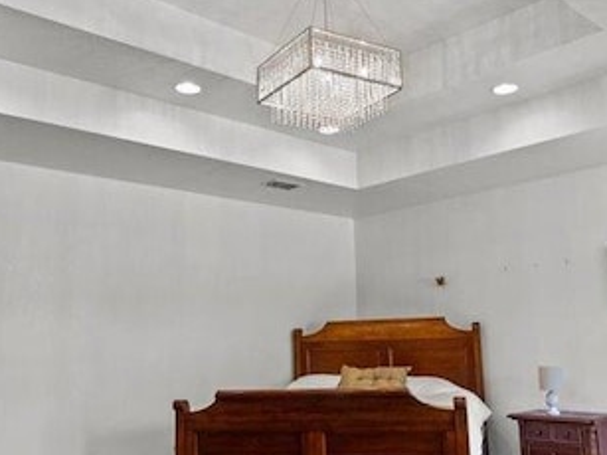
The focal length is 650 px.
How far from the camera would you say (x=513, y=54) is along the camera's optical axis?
3.70 m

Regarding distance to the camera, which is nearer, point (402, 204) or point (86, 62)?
point (86, 62)

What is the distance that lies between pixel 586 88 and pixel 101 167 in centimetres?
326

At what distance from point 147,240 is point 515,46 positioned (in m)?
3.00

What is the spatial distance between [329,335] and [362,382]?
2.78 ft

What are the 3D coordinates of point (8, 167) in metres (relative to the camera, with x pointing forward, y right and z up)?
(4.45, -1.96, 0.40)

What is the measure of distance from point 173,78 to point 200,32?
1.11 ft

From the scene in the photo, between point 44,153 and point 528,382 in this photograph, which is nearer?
point 44,153

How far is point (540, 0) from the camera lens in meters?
3.52

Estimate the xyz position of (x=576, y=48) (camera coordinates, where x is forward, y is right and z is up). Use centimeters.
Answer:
(355, 149, 97)

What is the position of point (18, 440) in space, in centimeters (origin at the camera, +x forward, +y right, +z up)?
(423, -183, -137)

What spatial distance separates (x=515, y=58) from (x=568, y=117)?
2.32ft

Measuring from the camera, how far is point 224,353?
541 centimetres

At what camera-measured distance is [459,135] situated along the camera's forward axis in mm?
4749

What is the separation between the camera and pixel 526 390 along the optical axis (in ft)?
16.6

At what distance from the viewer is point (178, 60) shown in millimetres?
3569

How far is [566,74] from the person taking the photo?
12.9ft

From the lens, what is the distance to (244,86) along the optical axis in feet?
12.9

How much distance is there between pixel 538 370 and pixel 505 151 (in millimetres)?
1647

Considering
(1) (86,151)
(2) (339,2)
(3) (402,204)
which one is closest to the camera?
(2) (339,2)

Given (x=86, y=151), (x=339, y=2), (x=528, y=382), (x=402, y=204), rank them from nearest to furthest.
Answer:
(x=339, y=2), (x=86, y=151), (x=528, y=382), (x=402, y=204)

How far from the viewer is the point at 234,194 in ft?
18.1

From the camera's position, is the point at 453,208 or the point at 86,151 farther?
the point at 453,208
